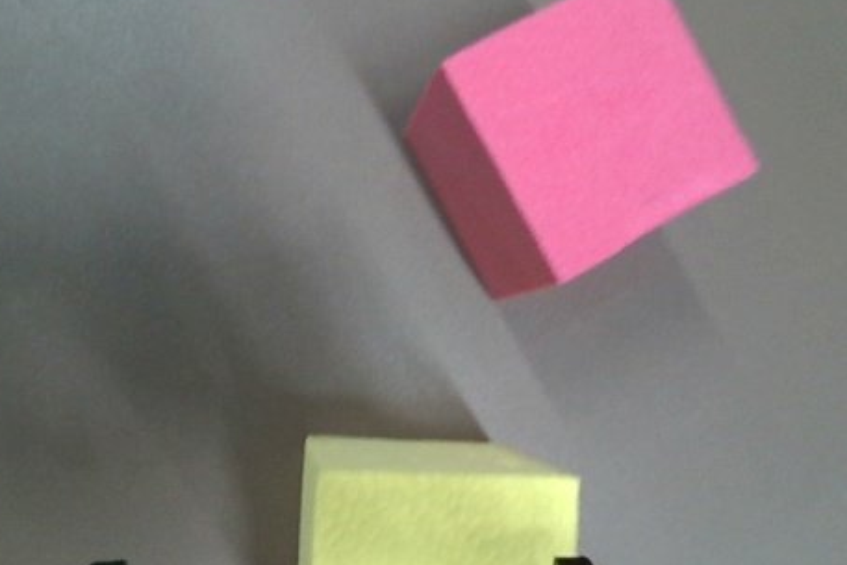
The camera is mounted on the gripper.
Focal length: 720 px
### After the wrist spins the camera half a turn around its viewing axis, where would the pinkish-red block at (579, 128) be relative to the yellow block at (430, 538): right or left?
left

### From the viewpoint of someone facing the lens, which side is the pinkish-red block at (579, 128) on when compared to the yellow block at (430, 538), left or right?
left

